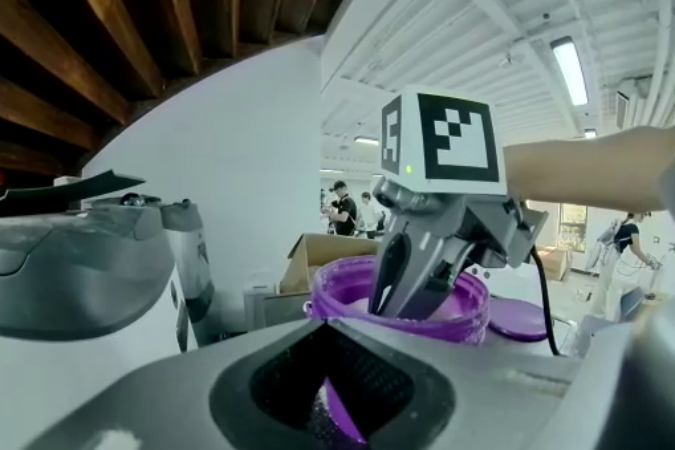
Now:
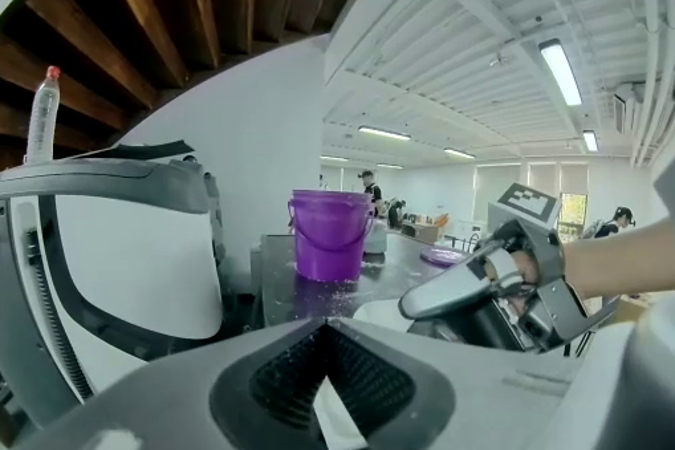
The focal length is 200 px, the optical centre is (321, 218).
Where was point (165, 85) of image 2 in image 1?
[138, 95]
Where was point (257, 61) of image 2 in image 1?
[244, 66]
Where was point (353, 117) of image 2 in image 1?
[348, 127]
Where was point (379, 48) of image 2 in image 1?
[378, 51]
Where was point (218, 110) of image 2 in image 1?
[199, 123]
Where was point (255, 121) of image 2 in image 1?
[243, 134]
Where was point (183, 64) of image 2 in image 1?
[158, 69]
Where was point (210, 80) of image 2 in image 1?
[190, 88]
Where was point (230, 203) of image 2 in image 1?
[217, 232]
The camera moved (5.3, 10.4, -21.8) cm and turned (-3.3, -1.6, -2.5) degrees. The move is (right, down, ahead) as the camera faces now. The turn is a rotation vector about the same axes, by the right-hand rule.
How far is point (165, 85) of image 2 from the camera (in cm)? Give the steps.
In image 1: (138, 95)
Lens distortion: too large to triangulate
Depth ≈ 104.6 cm
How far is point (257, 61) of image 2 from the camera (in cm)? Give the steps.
In image 1: (244, 66)
Lens distortion: too large to triangulate
Depth ≈ 130.2 cm
